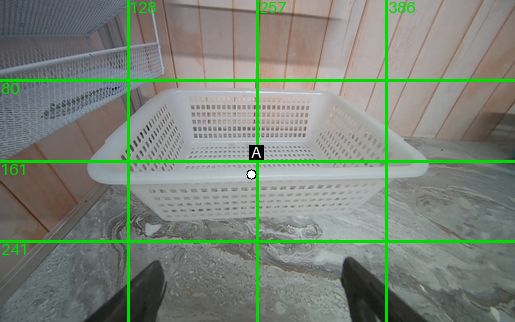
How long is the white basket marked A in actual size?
347 millimetres

